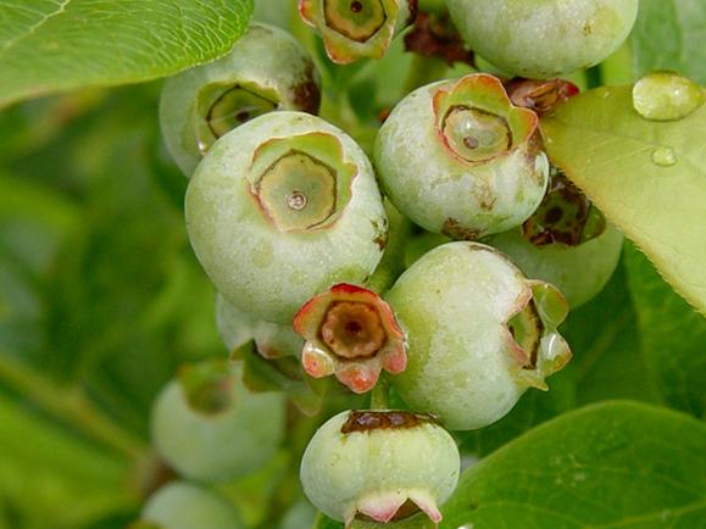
> Is the unripe green blueberry at (285, 212) in excess of 0.04 m from the lens?
A. Yes B. No
A
> i need the depth for the blueberry cluster
A. 0.19 m B. 0.06 m C. 0.11 m
C
> In this picture, how far from the camera is the point at (562, 102)?
A. 0.03 m B. 0.01 m C. 0.05 m D. 0.12 m
D
> Give the depth of the point at (315, 335) relative to the camera.
A. 0.02 m B. 0.06 m C. 0.10 m D. 0.04 m
C
> What's the z-distance of the point at (487, 377) from the camera?
A. 0.10 m B. 0.16 m
A
> Estimate depth: the point at (393, 137).
A. 0.16 m B. 0.07 m C. 0.11 m
C
